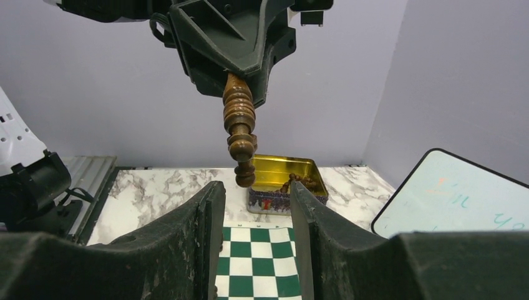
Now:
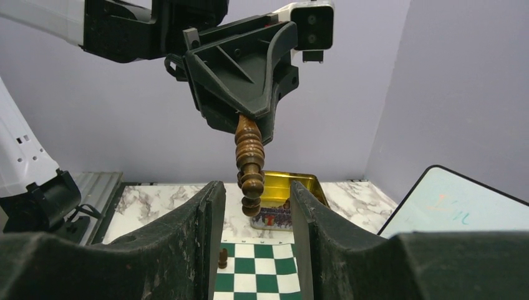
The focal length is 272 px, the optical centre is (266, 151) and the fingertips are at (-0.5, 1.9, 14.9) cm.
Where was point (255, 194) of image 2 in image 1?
[244, 156]
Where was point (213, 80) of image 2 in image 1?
[199, 36]
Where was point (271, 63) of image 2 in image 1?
[264, 19]
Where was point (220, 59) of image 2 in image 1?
[208, 15]
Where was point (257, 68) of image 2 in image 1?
[249, 25]
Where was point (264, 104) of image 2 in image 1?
[255, 61]
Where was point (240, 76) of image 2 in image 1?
[230, 33]
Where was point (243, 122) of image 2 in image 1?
[232, 80]
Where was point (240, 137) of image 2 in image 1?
[228, 96]
